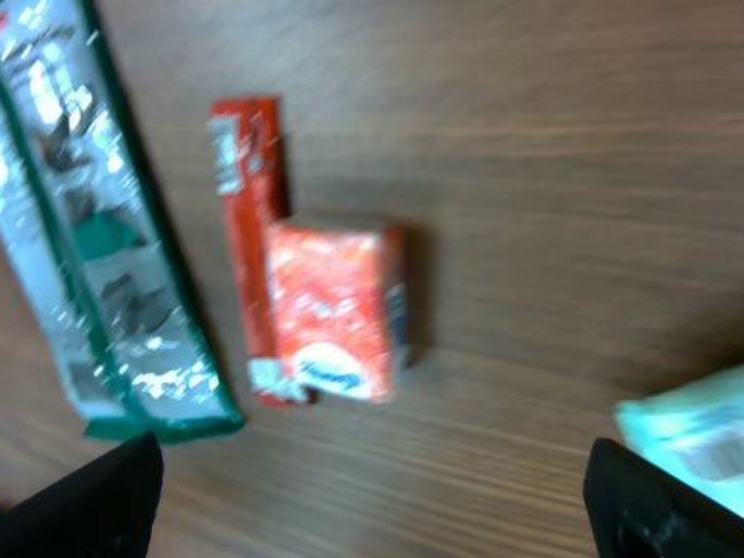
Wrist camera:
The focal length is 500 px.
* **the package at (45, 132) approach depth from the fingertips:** 0.19 metres.
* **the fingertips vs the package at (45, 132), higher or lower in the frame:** Lower.
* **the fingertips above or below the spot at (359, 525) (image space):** Above.
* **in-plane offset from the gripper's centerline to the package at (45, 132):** Left 0.17 metres / up 0.03 metres.
